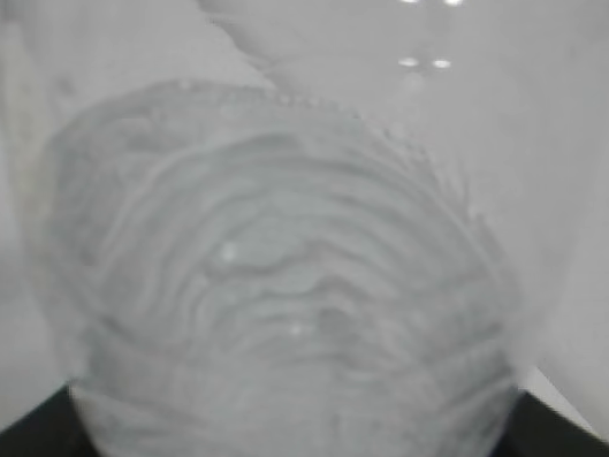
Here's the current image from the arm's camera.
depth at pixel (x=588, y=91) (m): 0.39
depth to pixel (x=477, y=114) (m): 0.40
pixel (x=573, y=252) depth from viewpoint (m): 0.42
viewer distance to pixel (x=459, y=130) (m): 0.40
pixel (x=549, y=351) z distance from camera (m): 0.45
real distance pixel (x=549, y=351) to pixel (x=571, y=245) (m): 0.09
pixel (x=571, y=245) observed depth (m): 0.42
